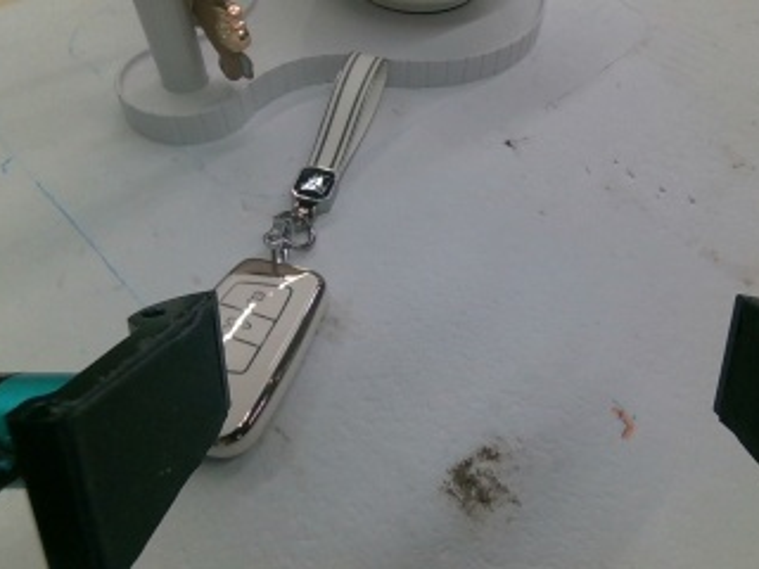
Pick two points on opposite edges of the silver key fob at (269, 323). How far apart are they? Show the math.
Physical span ≈ 5.8 cm
Endpoints: (264, 430), (272, 261)
Span in pixels = √((272 - 264)² + (430 - 261)²) = 169 px
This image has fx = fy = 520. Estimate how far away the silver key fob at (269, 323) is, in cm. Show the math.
Distance = focal length · physical span / span in pixels = 520 · 5.8 / 169 = 17.8 cm
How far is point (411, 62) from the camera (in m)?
0.257
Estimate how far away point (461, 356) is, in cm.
18.6
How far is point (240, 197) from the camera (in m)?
0.217
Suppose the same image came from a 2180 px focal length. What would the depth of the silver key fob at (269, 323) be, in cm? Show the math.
Distance = focal length · physical span / span in pixels = 2180 · 5.8 / 169 = 74.8 cm
